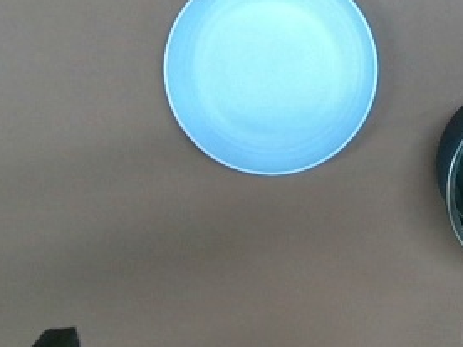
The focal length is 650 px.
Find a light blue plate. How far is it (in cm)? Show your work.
Position in the image: (269, 61)
Edges: (165, 68), (376, 68)
Size in the image = 376 - 165 = 211 px
Real size ≈ 19.8 cm
Distance from the camera = focal length × real size / size in the image = 650 × 19.8 / 211 = 61.0 cm
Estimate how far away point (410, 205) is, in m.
0.650
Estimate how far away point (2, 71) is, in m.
0.637
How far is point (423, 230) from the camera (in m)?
0.653
